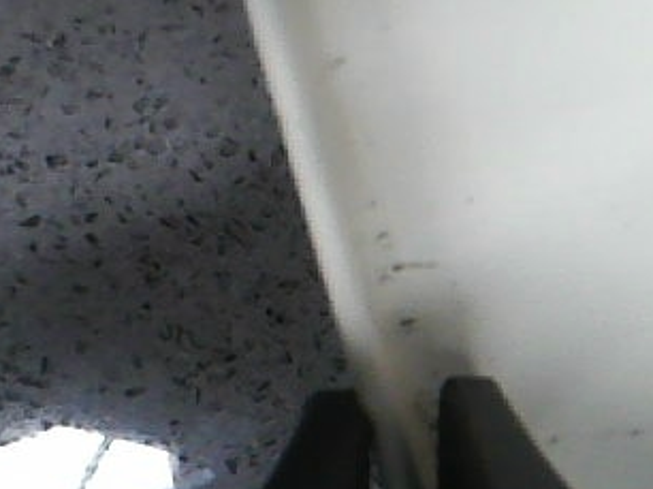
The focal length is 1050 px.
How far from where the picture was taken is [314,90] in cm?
12.8

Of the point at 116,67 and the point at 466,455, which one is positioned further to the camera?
the point at 116,67

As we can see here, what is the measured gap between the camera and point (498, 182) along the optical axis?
122mm

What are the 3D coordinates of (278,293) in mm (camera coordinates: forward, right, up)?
(184, -8, -8)

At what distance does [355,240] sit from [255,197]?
57 mm

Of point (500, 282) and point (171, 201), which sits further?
point (171, 201)

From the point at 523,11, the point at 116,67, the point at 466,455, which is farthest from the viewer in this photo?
the point at 116,67

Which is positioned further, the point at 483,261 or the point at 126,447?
the point at 126,447

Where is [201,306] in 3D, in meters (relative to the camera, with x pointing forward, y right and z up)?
(0.184, -0.021, -0.011)

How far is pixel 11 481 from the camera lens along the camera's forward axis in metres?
0.186

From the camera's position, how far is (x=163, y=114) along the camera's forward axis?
180mm

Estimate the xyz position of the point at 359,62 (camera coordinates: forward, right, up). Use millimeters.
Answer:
(124, 4, 21)

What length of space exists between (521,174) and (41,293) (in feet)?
0.309

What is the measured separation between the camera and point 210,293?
183mm

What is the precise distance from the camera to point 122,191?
0.593 ft

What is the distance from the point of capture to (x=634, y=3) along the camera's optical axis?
0.402ft

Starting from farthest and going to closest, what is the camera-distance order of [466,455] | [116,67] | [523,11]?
1. [116,67]
2. [523,11]
3. [466,455]

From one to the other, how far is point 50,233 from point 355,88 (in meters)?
0.077

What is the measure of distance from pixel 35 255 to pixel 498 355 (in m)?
0.089

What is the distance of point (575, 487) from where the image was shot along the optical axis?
0.134 meters

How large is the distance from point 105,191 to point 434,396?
0.251 ft

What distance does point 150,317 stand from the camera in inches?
7.23

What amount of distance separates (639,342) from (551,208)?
0.066ft
